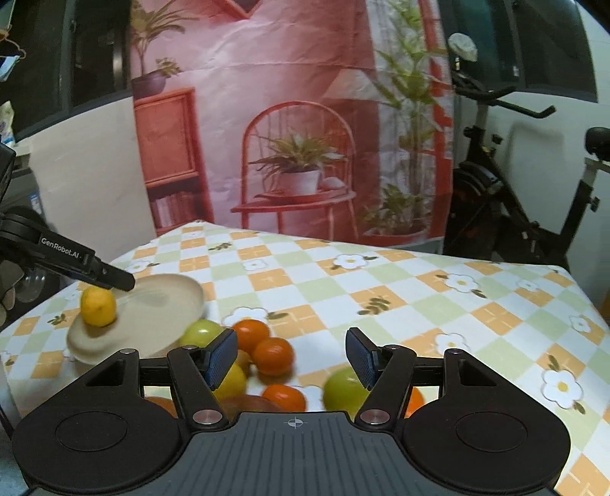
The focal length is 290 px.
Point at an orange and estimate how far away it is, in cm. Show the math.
Pixel: (273, 355)
Edge pixels: (251, 358), (295, 357)
Apparent span = sqrt((295 - 251)**2 + (358 - 357)**2) = 44 px
Actual span ~ 4.0 cm
Distance from the camera = focal length * actual span / apparent span = 290 * 4.0 / 44 = 26.4 cm
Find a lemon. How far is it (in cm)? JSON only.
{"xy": [98, 306], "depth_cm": 29.6}
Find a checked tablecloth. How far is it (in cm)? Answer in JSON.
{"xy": [400, 290], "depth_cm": 36.5}
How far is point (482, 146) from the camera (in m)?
0.97
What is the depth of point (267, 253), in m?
0.51
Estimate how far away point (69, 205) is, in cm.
100.9
